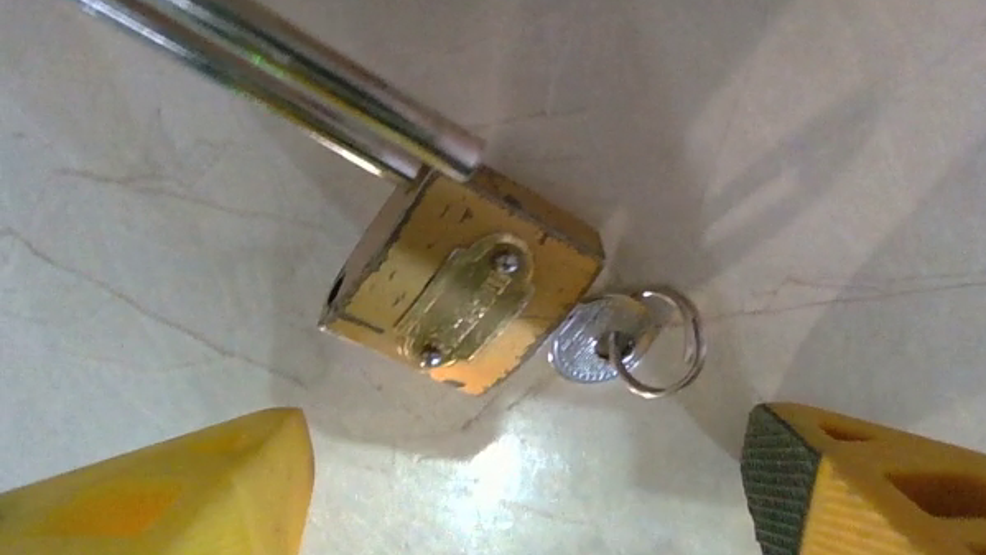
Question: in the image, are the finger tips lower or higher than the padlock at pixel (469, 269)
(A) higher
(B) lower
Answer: B

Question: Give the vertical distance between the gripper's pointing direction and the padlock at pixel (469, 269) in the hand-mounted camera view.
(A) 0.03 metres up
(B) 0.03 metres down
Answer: A

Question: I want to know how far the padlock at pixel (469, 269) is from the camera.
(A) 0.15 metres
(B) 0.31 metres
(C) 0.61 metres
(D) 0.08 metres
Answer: D

